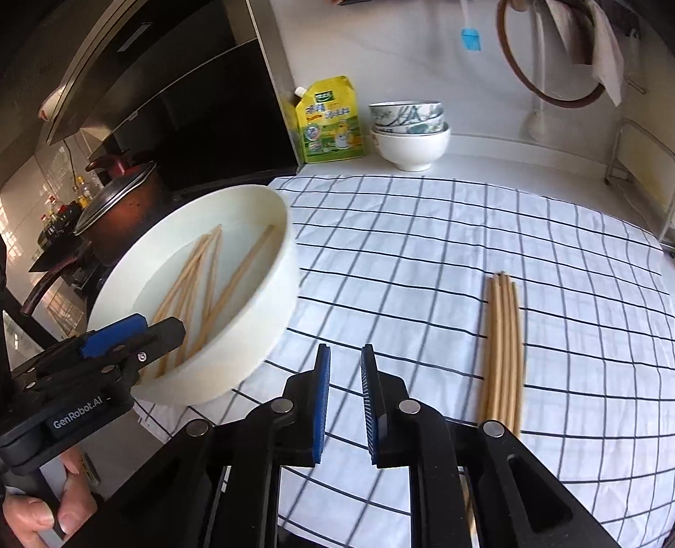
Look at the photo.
Operator: Where along the depth axis is the wide white basin near (263,326), counting from the camera? Round it.
Robot: 20 centimeters
Operator: what is distance of the surface at (233,177) to the camera
Round it.
Robot: 58 centimeters
Operator: how about the white checked cloth near (408,238), is it farther than 60 centimeters from the camera
Robot: nope
Operator: Can you measure the wide white basin near (263,326) to the white checked cloth near (408,238)? Round it.
Robot: 20 centimeters
